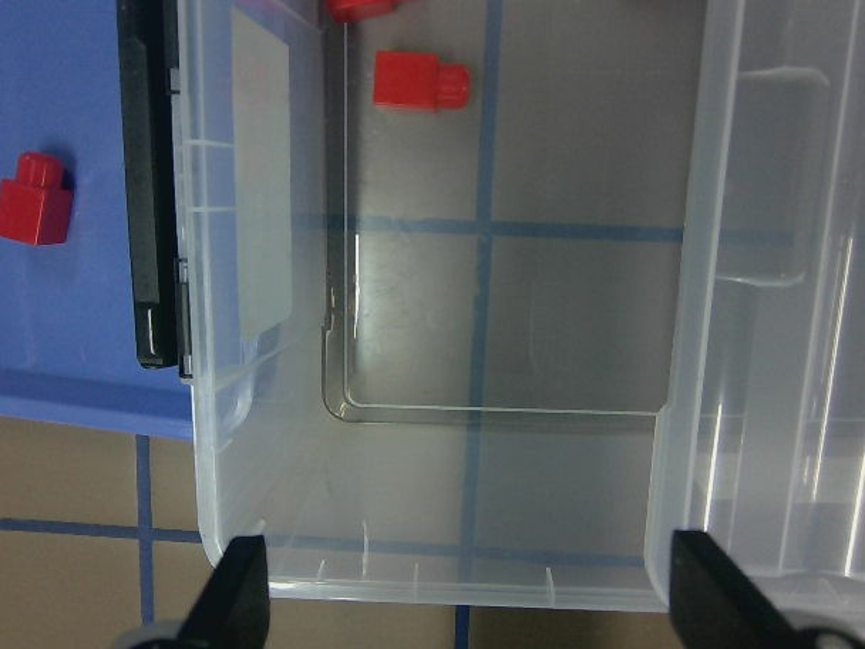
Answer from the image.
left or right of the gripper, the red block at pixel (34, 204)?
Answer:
left
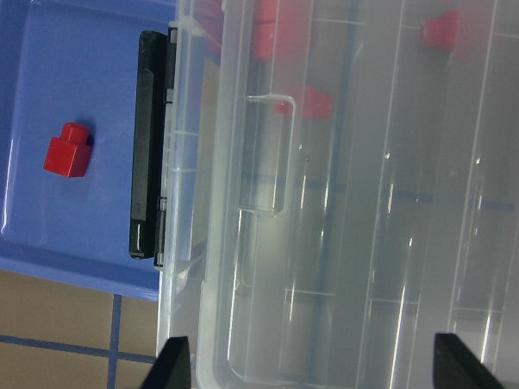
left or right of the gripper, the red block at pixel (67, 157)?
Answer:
left
